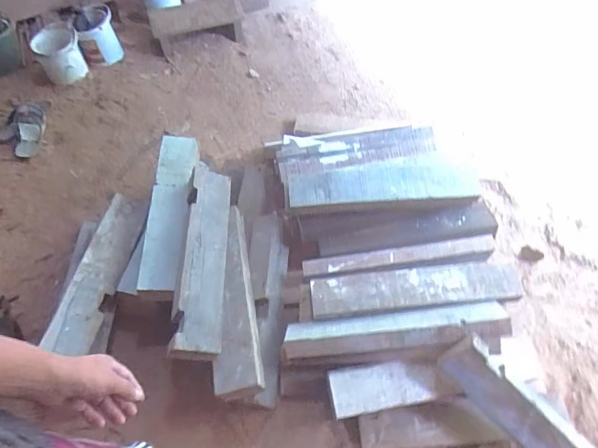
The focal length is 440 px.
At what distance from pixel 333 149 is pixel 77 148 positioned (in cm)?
97.2

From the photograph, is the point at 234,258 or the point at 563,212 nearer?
the point at 234,258

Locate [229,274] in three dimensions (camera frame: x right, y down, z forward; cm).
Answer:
(-19.0, 14.0, 121.9)

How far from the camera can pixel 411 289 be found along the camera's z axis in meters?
1.158

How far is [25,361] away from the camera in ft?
1.611

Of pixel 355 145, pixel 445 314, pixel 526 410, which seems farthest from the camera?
pixel 355 145

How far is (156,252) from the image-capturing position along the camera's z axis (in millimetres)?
1166

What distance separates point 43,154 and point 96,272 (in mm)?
687

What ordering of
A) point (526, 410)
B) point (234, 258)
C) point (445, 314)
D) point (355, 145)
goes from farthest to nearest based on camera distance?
point (355, 145), point (234, 258), point (445, 314), point (526, 410)

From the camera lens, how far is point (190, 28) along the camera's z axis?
1.949 meters

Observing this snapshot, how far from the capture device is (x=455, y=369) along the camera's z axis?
1.051 meters

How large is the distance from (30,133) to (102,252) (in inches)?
28.76

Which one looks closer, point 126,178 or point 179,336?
point 179,336

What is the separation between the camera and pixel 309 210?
1.251 m

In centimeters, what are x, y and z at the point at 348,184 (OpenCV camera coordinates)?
(14.0, -11.2, 126.5)

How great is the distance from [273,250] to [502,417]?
72.4cm

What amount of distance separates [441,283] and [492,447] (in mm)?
411

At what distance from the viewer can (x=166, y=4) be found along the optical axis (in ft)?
6.297

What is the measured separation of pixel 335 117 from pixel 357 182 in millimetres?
558

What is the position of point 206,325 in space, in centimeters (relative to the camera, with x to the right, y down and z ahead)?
(-21.9, 24.0, 104.6)

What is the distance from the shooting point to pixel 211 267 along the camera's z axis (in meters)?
1.143

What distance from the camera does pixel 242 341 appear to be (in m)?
1.083

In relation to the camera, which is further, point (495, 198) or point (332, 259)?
point (495, 198)
